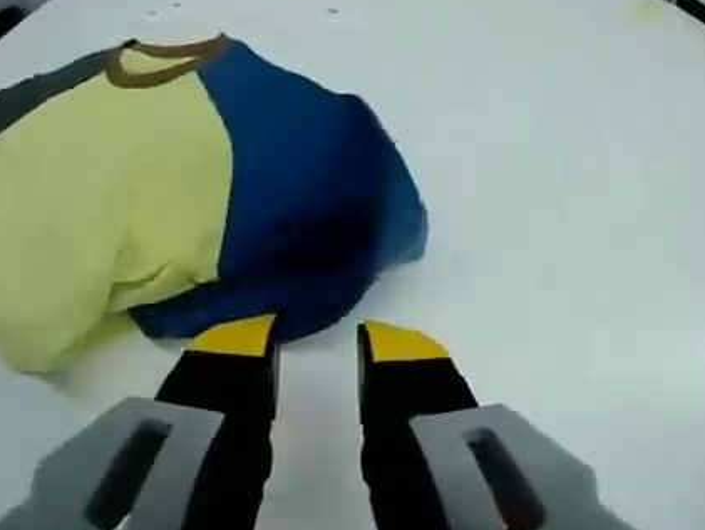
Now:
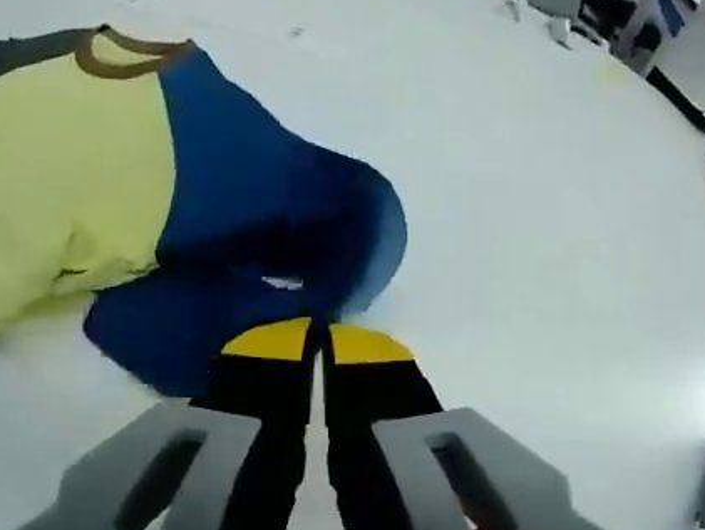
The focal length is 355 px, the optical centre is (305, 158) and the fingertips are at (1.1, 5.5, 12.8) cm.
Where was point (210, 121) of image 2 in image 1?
[259, 104]
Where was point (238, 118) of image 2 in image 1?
[287, 96]
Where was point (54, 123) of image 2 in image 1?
[94, 141]
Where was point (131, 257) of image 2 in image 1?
[191, 261]
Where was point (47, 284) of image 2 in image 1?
[103, 305]
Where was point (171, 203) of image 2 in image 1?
[237, 193]
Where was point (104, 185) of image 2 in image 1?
[158, 189]
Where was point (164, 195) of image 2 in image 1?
[228, 186]
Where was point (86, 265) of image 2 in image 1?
[139, 275]
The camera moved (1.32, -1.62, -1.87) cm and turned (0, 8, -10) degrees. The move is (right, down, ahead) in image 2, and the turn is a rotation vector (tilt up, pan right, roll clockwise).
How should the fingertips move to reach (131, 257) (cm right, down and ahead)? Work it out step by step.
In image 1: (191, 261)
Lens distortion: too large to triangulate
Depth ≈ 17.2 cm
Right of the camera ≈ -9.5 cm
Down from the camera ≈ 5.4 cm
Offset = (right, down, depth) - fingertips = (-9.5, 5.4, 17.2) - (1.1, 5.5, 12.8) = (-10.6, -0.1, 4.4) cm
Between the fingers? no
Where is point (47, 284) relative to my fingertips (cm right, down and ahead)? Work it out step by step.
In image 1: (103, 305)
Lens distortion: too large to triangulate
Depth ≈ 14.8 cm
Right of the camera ≈ -14.2 cm
Down from the camera ≈ 6.9 cm
Offset = (right, down, depth) - fingertips = (-14.2, 6.9, 14.8) - (1.1, 5.5, 12.8) = (-15.3, 1.4, 2.0) cm
Between the fingers? no
